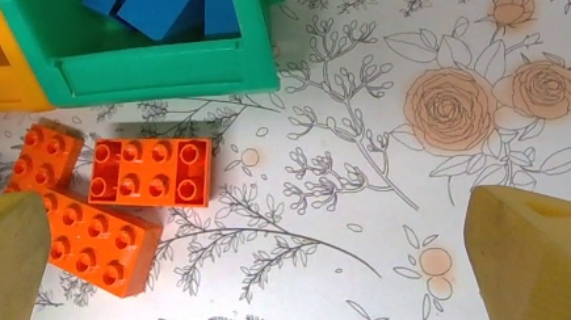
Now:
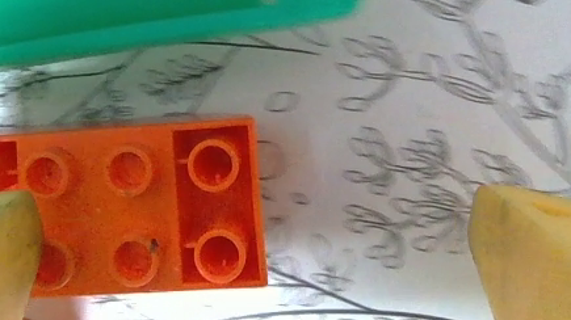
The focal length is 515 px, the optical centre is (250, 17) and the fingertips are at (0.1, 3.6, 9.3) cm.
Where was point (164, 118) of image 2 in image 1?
[204, 134]
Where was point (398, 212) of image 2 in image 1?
[306, 188]
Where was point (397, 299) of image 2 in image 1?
[301, 229]
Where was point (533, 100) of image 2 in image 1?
[374, 142]
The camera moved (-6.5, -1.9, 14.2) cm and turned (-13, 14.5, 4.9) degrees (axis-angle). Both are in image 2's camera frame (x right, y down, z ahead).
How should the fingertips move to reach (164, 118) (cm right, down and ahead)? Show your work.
Match in image 1: (204, 134)
Lens distortion: small
Corrected for the turn = (204, 134) rotated by (13, -14.5, -4.9) degrees = (75, 27)
Shift in y = 27 - 118 = -91 px
Pixels from centre = 27 - 17 = 10 px
Depth = (focal length · move down - pixels from centre · move ahead) / shift = (515 · (-1.9) - 10 · 14.2) / (-91) = (-978.5 - 142) / (-91) = -1120.5 / (-91) = 12.3 cm
Right of the camera = (x - centre x) · depth / focal length = (164 - 250) · 12.3 / 515 = -2.1 cm
Down from the camera = (y - centre y) · depth / focal length = (118 - 17) · 12.3 / 515 = 2.4 cm
Offset = (right, down, depth) - fingertips = (-2.1, 2.4, 12.3) - (0.1, 3.6, 9.3) = (-2.2, -1.2, 3.0) cm
Between the fingers? no
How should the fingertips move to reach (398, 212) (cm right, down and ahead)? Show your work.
Match in image 1: (306, 188)
Lens distortion: small
Corrected for the turn = (306, 188) rotated by (13, -14.5, -4.9) degrees = (184, 66)
Shift in x = 184 - 398 = -214 px
Pixels from centre = 184 - 250 = -66 px
Depth = (focal length · move right - pixels from centre · move ahead) / shift = (515 · (-6.5) - (-66) · 14.2) / (-214) = (-3347.5 - (-937.2)) / (-214) = -2410.3 / (-214) = 11.3 cm
Right of the camera = (x - centre x) · depth / focal length = (398 - 250) · 11.3 / 515 = 3.2 cm
Down from the camera = (y - centre y) · depth / focal length = (212 - 17) · 11.3 / 515 = 4.3 cm
Offset = (right, down, depth) - fingertips = (3.2, 4.3, 11.3) - (0.1, 3.6, 9.3) = (3.1, 0.7, 2.0) cm
Between the fingers? maybe
